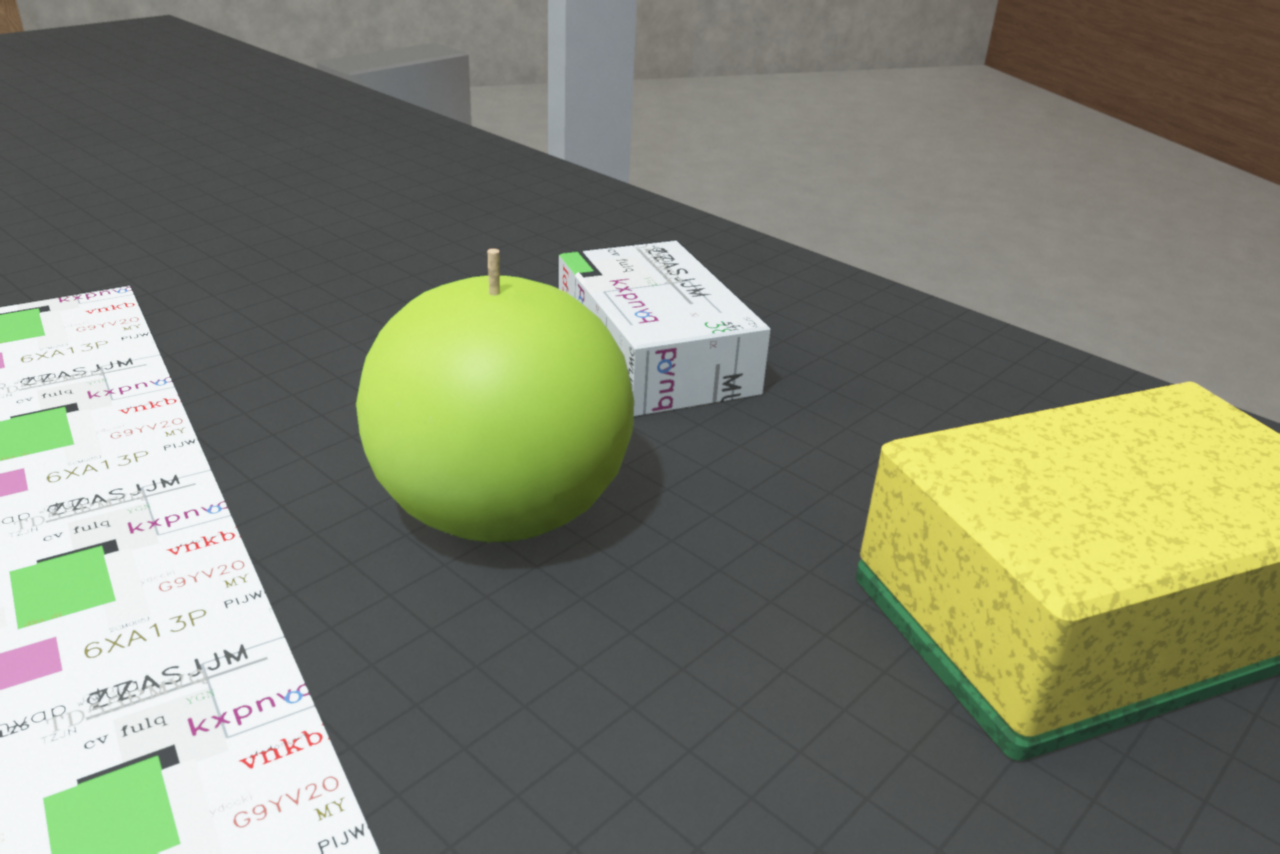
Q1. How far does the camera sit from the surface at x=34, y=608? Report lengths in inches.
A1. About 9.0 in

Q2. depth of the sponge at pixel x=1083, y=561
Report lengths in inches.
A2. About 7.7 in

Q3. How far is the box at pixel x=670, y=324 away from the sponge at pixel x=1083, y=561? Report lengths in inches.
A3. About 5.7 in

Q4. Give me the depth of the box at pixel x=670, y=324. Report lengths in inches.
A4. About 12.1 in

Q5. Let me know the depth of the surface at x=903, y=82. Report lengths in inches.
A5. About 151.5 in

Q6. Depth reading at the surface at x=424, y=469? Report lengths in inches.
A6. About 8.8 in

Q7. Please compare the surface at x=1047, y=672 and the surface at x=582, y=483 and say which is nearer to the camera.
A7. The surface at x=1047, y=672

